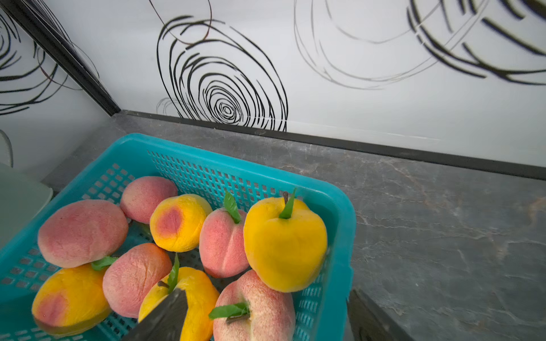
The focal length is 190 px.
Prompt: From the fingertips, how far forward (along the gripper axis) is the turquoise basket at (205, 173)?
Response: That'd be 6.4 inches.

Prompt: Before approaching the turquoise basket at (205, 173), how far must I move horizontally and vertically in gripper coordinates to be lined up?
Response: You'd move 3.3 inches to the left and 1.2 inches down.

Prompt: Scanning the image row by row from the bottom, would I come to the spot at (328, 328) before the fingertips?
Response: Yes.

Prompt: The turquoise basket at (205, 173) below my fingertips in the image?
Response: No.

